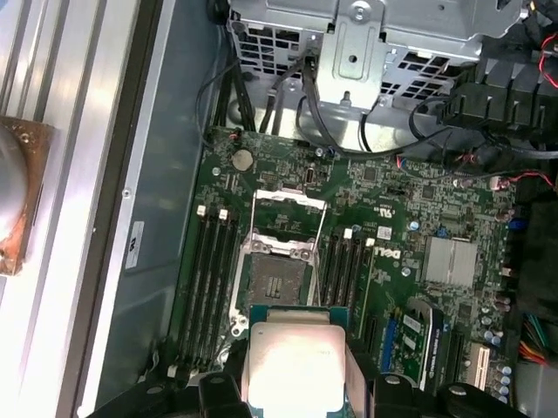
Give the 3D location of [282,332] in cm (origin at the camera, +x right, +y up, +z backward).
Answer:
(0.2, -5.3, -15.2)

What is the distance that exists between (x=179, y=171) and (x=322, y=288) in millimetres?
165

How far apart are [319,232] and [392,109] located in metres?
0.148

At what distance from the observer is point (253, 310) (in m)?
0.156

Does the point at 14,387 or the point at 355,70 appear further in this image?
the point at 14,387

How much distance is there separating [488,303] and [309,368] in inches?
10.06

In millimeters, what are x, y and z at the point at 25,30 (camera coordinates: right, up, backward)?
(-268, 195, -365)

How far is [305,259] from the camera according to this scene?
32.3 cm

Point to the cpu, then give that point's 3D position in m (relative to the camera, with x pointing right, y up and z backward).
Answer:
(296, 359), at (0.008, -0.064, -0.150)

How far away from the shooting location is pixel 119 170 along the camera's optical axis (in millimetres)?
182

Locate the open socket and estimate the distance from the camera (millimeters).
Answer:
(277, 280), 325 millimeters

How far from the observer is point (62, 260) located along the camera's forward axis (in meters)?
0.350

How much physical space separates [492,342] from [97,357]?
32.9 centimetres

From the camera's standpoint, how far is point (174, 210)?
28.5cm

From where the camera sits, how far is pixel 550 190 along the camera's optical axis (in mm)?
295

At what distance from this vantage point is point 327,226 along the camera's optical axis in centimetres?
33.1

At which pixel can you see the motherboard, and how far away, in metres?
[418, 210], 0.331 metres

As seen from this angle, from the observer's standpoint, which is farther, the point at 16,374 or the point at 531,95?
the point at 16,374

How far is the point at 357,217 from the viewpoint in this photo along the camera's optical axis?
0.331m

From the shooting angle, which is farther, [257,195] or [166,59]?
[257,195]
